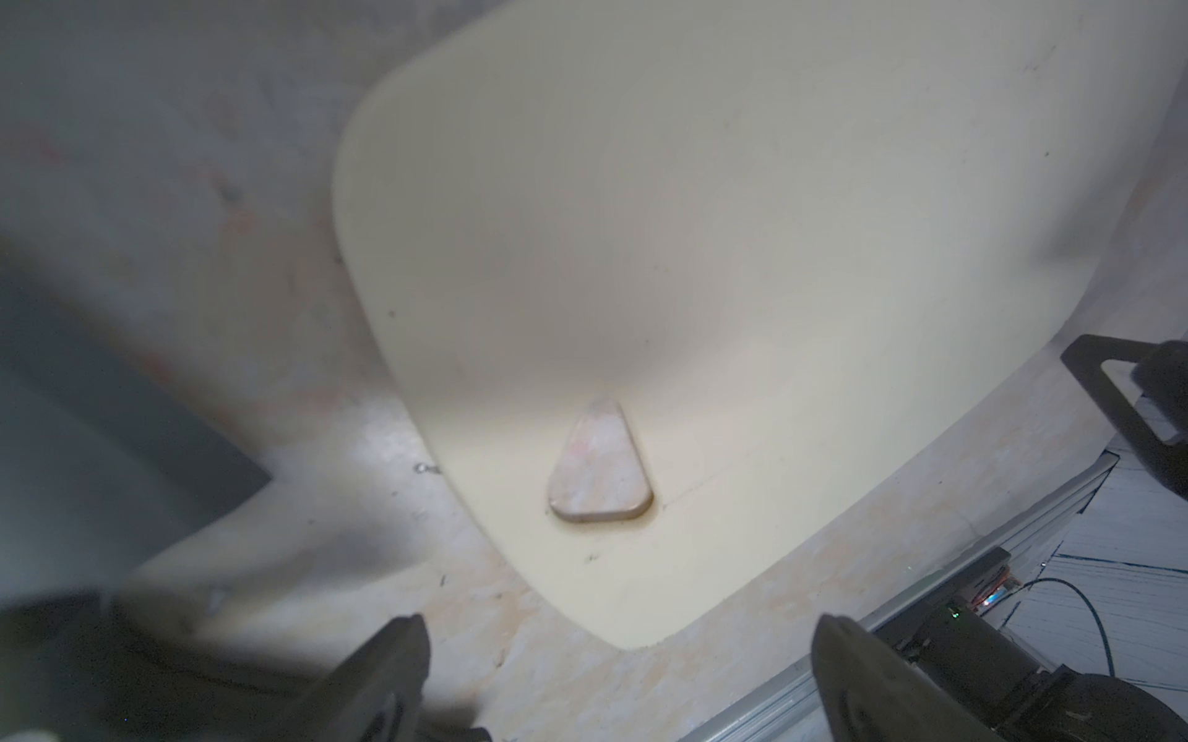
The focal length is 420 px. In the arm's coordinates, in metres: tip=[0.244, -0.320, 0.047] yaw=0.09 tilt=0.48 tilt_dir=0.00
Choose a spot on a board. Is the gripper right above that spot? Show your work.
Board: pixel (765, 220)
Where the gripper would land: (559, 533)
Gap right in the image ~ 0.052 m
Gap up in the image ~ 0.075 m
Image right, in the arm's axes = (cos(yaw), sin(yaw)) = (cos(0.09), sin(0.09)) = (0.996, 0.090)
Image up, in the arm's axes = (-sin(yaw), cos(yaw)) = (-0.090, 0.996)
Move = gap right * image right + gap up * image up = 0.052 * (0.996, 0.090) + 0.075 * (-0.090, 0.996) = (0.045, 0.079) m
Target = tip + move = (0.244, -0.320) + (0.045, 0.079) = (0.289, -0.241) m
Length of the move = sqrt(0.045**2 + 0.079**2) = 0.091 m
Lined up (within 0.02 m)? 0.091 >= 0.02, so no
